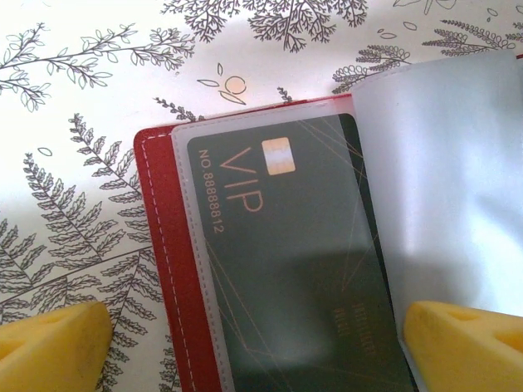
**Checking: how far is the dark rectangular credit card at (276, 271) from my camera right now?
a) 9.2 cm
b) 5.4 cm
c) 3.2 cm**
a)

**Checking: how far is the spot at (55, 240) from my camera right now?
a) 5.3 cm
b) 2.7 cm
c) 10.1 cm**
c)

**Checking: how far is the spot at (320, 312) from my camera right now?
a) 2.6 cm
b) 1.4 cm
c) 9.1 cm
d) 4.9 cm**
c)

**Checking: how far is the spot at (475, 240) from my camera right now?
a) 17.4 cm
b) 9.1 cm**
b)

